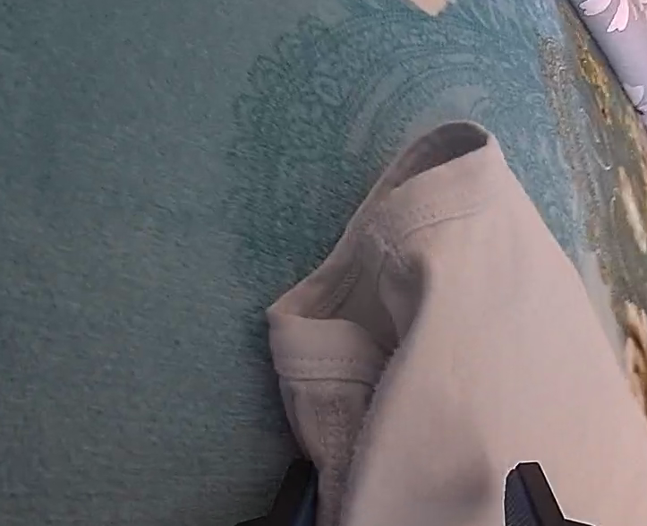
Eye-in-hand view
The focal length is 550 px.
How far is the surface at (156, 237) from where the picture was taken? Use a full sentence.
The photo places the surface at (156, 237) at a depth of 4.1 inches.
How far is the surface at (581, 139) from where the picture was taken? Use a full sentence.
The photo places the surface at (581, 139) at a depth of 14.6 inches.
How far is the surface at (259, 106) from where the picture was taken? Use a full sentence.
The photo places the surface at (259, 106) at a depth of 5.3 inches.
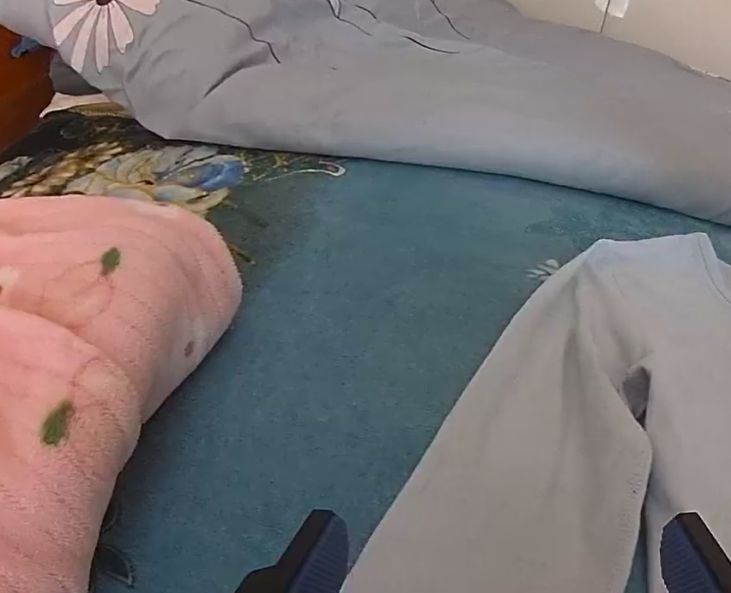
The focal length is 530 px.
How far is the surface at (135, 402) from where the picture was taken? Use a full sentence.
The photo places the surface at (135, 402) at a depth of 7.7 inches.
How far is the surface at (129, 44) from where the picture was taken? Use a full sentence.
The photo places the surface at (129, 44) at a depth of 19.3 inches.
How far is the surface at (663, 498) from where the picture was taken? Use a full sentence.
The photo places the surface at (663, 498) at a depth of 7.9 inches.
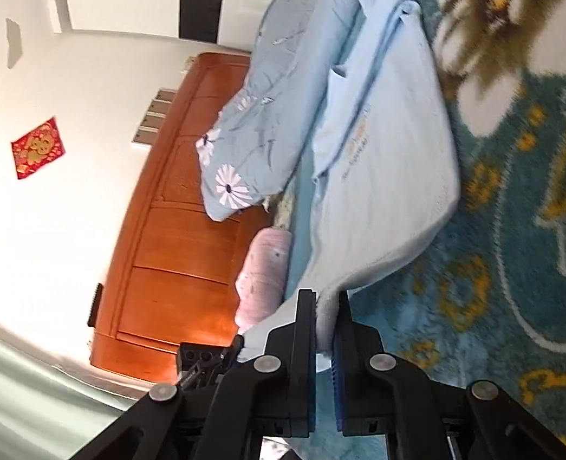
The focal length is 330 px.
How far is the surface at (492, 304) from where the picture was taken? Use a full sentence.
The photo places the surface at (492, 304) at a depth of 4.6 inches.
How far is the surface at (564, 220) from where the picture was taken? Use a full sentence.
The photo places the surface at (564, 220) at a depth of 3.2 inches.
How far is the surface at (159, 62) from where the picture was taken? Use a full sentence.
The photo places the surface at (159, 62) at a depth of 72.8 inches.
